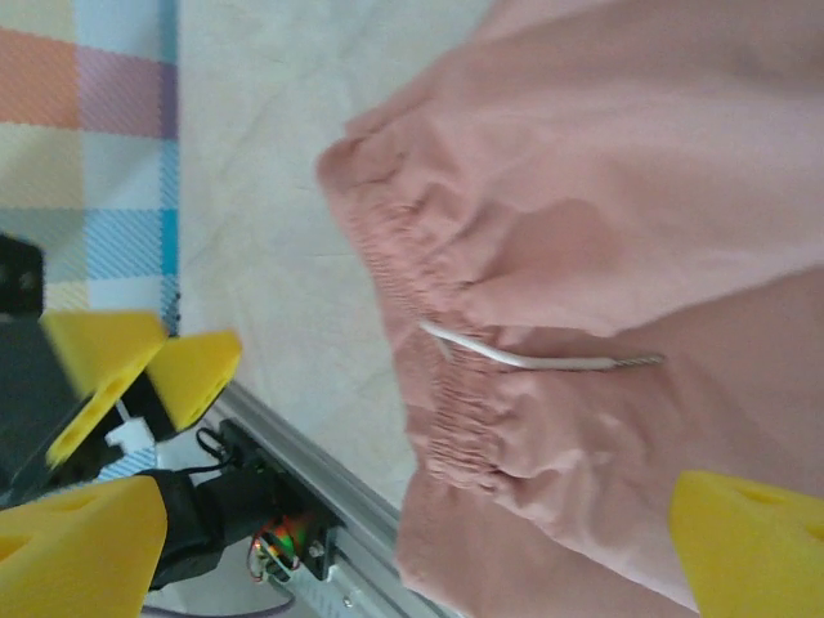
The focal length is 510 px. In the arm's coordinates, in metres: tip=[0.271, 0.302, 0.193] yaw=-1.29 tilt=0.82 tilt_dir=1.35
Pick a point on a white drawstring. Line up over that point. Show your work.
White drawstring: at (599, 363)
Where the gripper would land: (677, 365)
Gap right in the picture ≈ -0.025 m
Gap up in the picture ≈ 0.000 m
Picture right, in the arm's axes = (cos(yaw), sin(yaw)) = (cos(-1.29), sin(-1.29)) = (0.277, -0.961)
Picture up, in the arm's axes = (-sin(yaw), cos(yaw)) = (0.961, 0.277)
Move = gap right · picture right + gap up · picture up = -0.025 · (0.277, -0.961) + 0.000 · (0.961, 0.277) = (-0.007, 0.024) m
Target = tip + move = (0.271, 0.302) + (-0.007, 0.024) = (0.264, 0.326) m
Distance to move = √((-0.007)² + 0.024²) = 0.025 m
Lined up before moving (within 0.02 m)? 0.025 ≥ 0.02, so no
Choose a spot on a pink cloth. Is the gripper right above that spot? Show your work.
Pink cloth: at (596, 180)
Where the gripper would land: (677, 365)
Gap right in the picture ≈ -0.014 m
Gap up in the picture ≈ 0.071 m
Picture right, in the arm's axes = (cos(yaw), sin(yaw)) = (cos(-1.29), sin(-1.29)) = (0.277, -0.961)
Picture up, in the arm's axes = (-sin(yaw), cos(yaw)) = (0.961, 0.277)
Move = gap right · picture right + gap up · picture up = -0.014 · (0.277, -0.961) + 0.071 · (0.961, 0.277) = (0.064, 0.033) m
Target = tip + move = (0.271, 0.302) + (0.064, 0.033) = (0.335, 0.335) m
Distance to move = √(0.064² + 0.033²) = 0.072 m
Lined up (within 0.02 m)? 0.072 ≥ 0.02, so no
